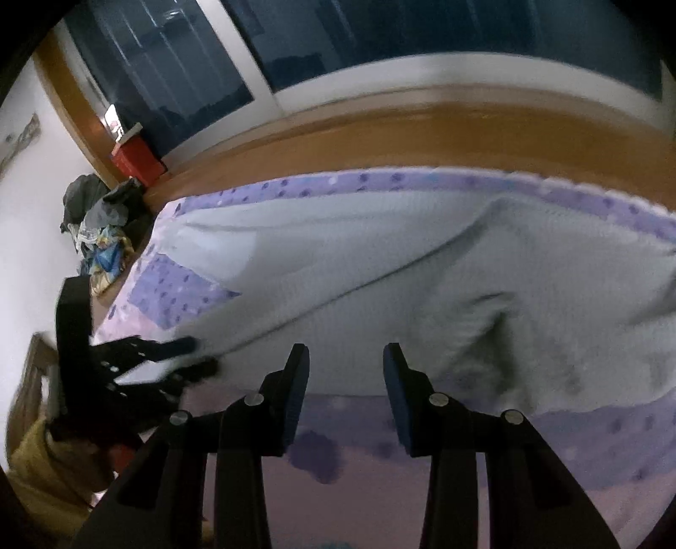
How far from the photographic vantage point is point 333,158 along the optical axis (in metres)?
0.31

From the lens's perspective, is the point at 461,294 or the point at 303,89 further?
the point at 303,89

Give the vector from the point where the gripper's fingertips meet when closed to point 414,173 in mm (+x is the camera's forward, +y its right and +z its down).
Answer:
(90, 65, -139)

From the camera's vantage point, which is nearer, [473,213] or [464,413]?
[464,413]

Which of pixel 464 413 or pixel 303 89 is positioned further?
pixel 303 89

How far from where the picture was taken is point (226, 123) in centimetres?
44.2

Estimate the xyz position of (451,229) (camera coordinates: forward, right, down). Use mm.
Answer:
(168, 76, -38)

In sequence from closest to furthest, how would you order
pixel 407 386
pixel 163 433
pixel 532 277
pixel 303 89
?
pixel 163 433 < pixel 407 386 < pixel 532 277 < pixel 303 89

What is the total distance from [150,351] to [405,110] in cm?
33.0

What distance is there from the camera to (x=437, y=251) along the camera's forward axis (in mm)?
166

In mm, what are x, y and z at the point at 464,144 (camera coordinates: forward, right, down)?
(228, 130, -150)

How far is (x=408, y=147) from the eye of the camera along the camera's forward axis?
0.849 ft

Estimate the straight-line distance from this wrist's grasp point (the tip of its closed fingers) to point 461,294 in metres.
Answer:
0.08

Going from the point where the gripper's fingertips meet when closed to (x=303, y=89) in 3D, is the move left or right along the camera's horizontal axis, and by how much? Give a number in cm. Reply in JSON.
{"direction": "left", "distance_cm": 6.4}

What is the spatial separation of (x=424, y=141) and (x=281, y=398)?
0.28 metres

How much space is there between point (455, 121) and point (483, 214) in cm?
12.8

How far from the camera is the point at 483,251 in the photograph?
15.1 cm

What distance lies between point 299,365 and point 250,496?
0.201 feet

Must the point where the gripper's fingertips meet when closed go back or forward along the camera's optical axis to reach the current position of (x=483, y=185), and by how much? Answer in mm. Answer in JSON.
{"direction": "forward", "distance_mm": 52}

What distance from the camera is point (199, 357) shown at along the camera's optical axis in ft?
0.63

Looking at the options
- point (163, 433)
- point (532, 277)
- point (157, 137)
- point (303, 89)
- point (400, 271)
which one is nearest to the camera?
point (163, 433)

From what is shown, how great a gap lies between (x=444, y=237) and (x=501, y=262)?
0.145 feet

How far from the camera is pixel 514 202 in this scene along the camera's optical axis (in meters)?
0.16

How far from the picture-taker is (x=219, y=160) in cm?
38.5

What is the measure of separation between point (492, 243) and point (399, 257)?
66mm

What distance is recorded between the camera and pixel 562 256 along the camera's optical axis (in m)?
0.12

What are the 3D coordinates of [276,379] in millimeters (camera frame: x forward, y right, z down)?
(87, -24, 34)
